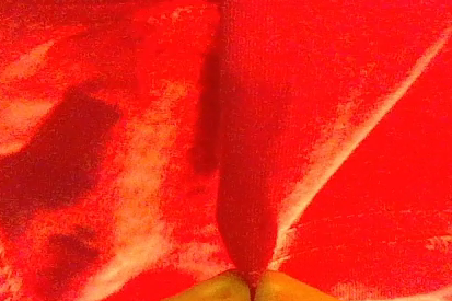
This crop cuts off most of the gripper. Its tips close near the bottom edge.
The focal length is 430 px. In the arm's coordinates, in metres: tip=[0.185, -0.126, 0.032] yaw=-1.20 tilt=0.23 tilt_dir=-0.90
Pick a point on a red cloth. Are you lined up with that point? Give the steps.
Red cloth: pixel (342, 66)
Going straight down, the gripper lands at: (239, 254)
Gap right in the picture: about 0.025 m
Gap up in the picture: about 0.045 m
Picture right, in the arm's axes = (cos(yaw), sin(yaw)) = (cos(-1.20), sin(-1.20)) = (0.362, -0.932)
Picture up, in the arm's axes = (-sin(yaw), cos(yaw)) = (0.932, 0.362)
Move = gap right * picture right + gap up * picture up = 0.025 * (0.362, -0.932) + 0.045 * (0.932, 0.362) = (0.051, -0.007) m
New position = tip + move = (0.185, -0.126) + (0.051, -0.007) = (0.236, -0.133) m
Length of the move = sqrt(0.051^2 + (-0.007)^2) = 0.051 m
Lined up (within 0.02 m)? 0.051 >= 0.02, so no
